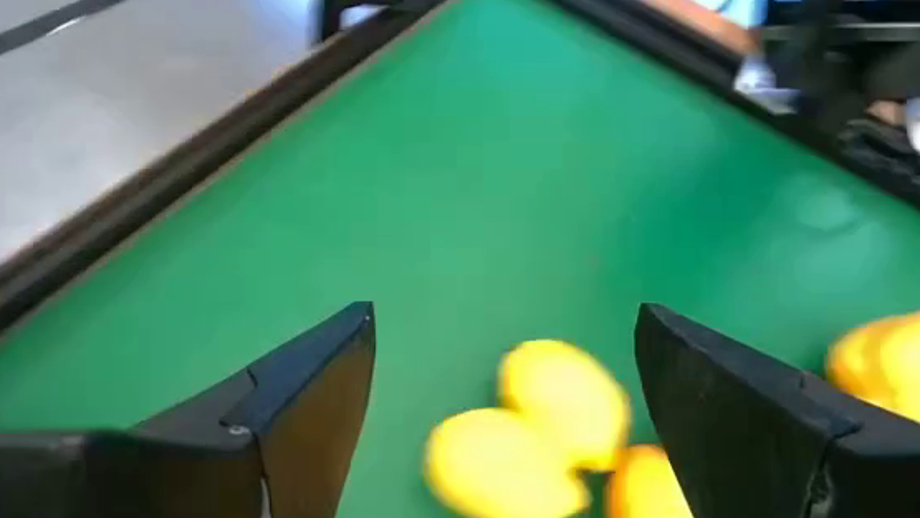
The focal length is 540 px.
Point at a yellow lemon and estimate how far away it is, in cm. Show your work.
Pixel: (561, 391)
Edge pixels: (514, 349), (621, 448)
Size in pixels = √((621 − 514)² + (448 − 349)²) = 146 px
Actual size ≈ 6.9 cm
Distance = focal length × actual size / size in pixels = 540 × 6.9 / 146 = 25.5 cm
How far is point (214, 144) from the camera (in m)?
0.338
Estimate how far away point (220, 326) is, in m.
0.286
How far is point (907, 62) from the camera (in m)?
0.311
